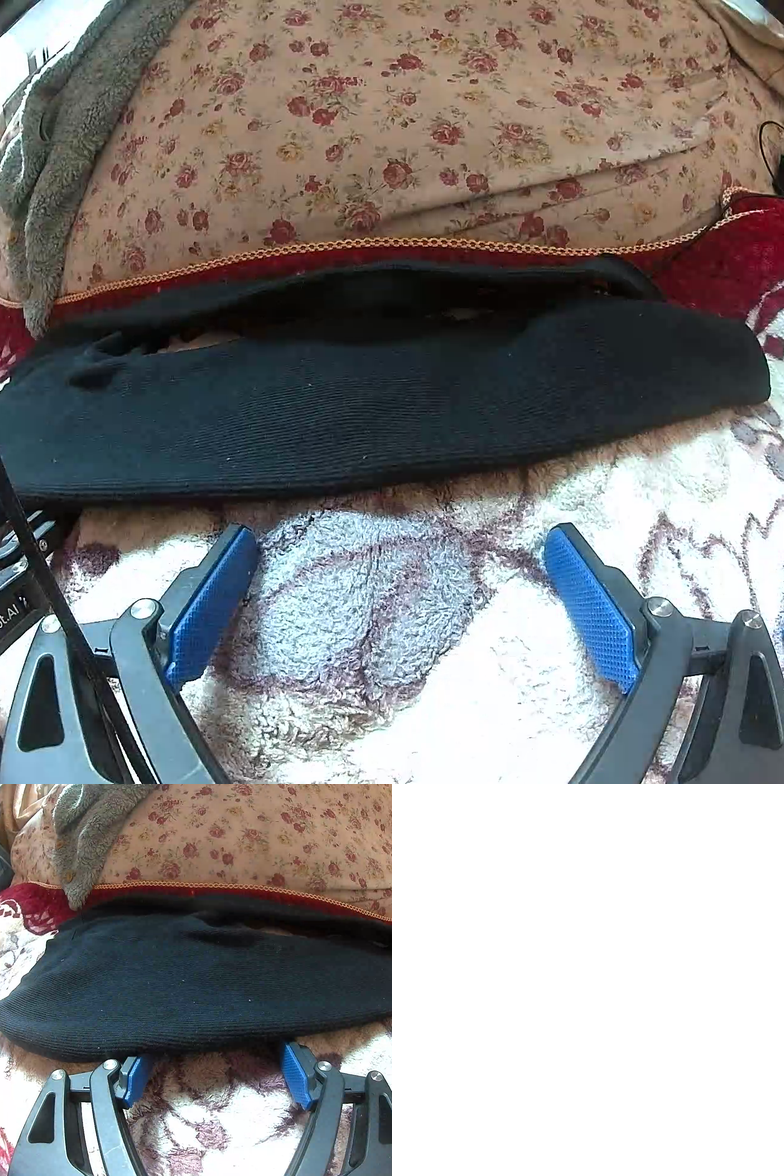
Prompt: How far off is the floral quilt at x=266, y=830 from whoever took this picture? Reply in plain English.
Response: Somewhere near 25.1 centimetres.

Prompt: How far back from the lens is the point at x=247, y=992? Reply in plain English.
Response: 12.3 centimetres or so.

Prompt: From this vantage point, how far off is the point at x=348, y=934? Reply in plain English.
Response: I'd estimate 16.7 centimetres.

